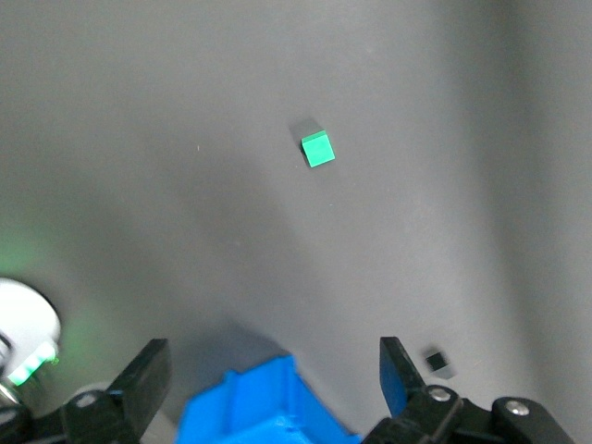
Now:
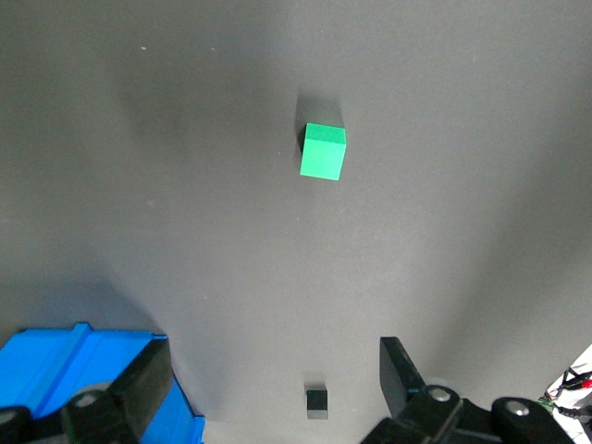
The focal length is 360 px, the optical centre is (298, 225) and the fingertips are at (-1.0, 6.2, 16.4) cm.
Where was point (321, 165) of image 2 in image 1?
[320, 155]
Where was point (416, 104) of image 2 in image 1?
[356, 94]
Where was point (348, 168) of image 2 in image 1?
[339, 152]
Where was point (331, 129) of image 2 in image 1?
[316, 134]
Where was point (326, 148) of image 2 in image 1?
[317, 142]
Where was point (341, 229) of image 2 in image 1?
[362, 197]
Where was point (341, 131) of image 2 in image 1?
[323, 131]
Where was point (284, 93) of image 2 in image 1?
[280, 130]
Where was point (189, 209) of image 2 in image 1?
[261, 234]
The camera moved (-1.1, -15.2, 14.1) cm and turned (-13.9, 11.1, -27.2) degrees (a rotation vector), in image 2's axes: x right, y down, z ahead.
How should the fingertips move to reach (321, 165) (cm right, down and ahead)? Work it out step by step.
In image 1: (320, 155)
Lens distortion: small
Corrected for the turn = (320, 155) rotated by (13.9, -11.1, 27.2) degrees = (305, 64)
Disparity in y = 64 - 165 = -101 px
Pixels from centre = 64 - 225 = -161 px
Depth = (focal length * move down - pixels from centre * move ahead) / disparity = (360 * (-15.2) - (-161) * 14.1) / (-101) = (-5472 - (-2270.1)) / (-101) = -3201.9 / (-101) = 31.7 cm
Right of the camera = (x - centre x) * depth / focal length = (321 - 298) * 31.7 / 360 = 2.0 cm
Down from the camera = (y - centre y) * depth / focal length = (165 - 225) * 31.7 / 360 = -5.3 cm
Offset = (right, down, depth) - fingertips = (2.0, -5.3, 31.7) - (-1.0, 6.2, 16.4) = (3.0, -11.5, 15.3) cm
Is that point where the fingertips would close? no
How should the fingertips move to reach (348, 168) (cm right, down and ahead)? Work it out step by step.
In image 1: (339, 152)
Lens distortion: small
Corrected for the turn = (339, 152) rotated by (13.9, -11.1, 27.2) degrees = (324, 72)
Disparity in y = 72 - 168 = -96 px
Pixels from centre = 72 - 225 = -153 px
Depth = (focal length * move down - pixels from centre * move ahead) / disparity = (360 * (-15.2) - (-153) * 14.1) / (-96) = (-5472 - (-2157.3)) / (-96) = -3314.7 / (-96) = 34.5 cm
Right of the camera = (x - centre x) * depth / focal length = (348 - 298) * 34.5 / 360 = 4.8 cm
Down from the camera = (y - centre y) * depth / focal length = (168 - 225) * 34.5 / 360 = -5.5 cm
Offset = (right, down, depth) - fingertips = (4.8, -5.5, 34.5) - (-1.0, 6.2, 16.4) = (5.8, -11.7, 18.1) cm
Is that point where the fingertips would close? no
